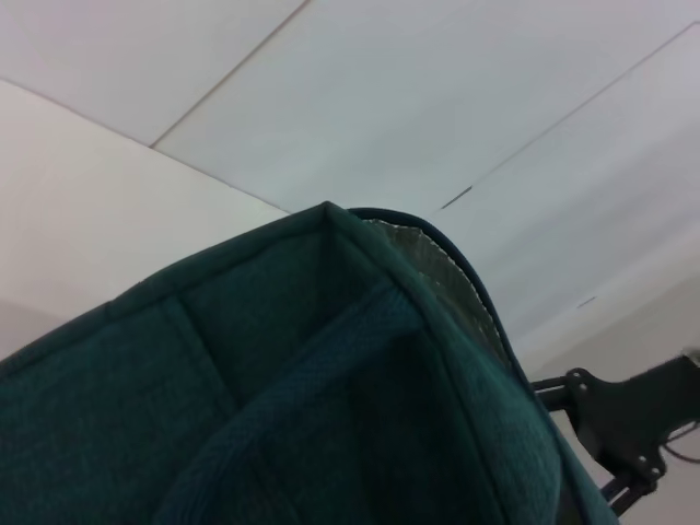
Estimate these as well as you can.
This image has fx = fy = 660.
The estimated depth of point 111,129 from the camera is 0.49 meters.
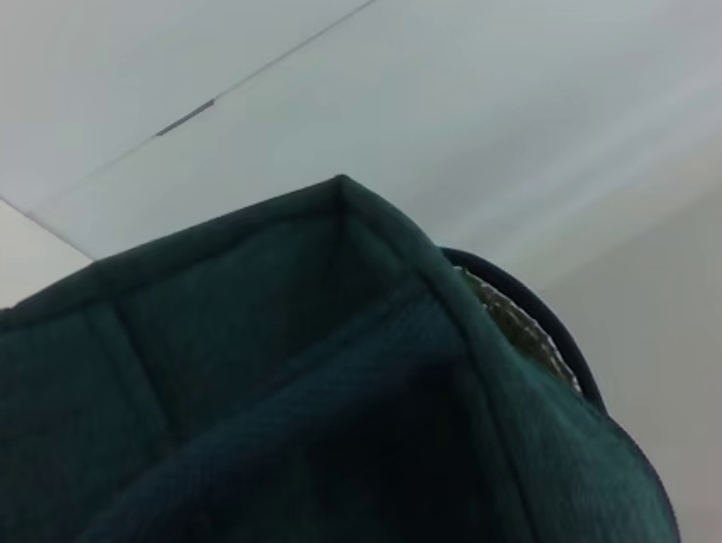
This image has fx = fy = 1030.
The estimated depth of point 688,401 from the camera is 1.63 meters.
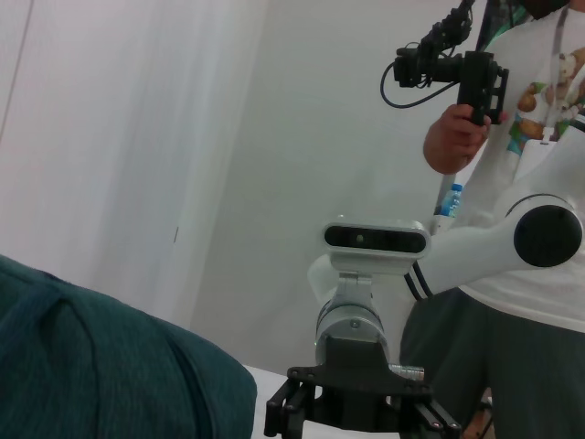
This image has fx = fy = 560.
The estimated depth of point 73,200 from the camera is 0.87 meters.
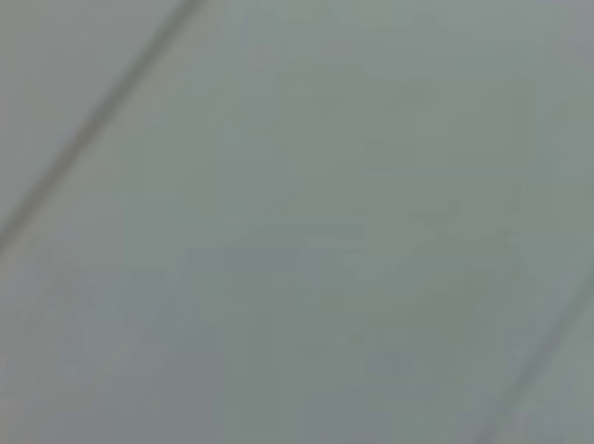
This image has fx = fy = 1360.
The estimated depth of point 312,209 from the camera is 0.62 meters.
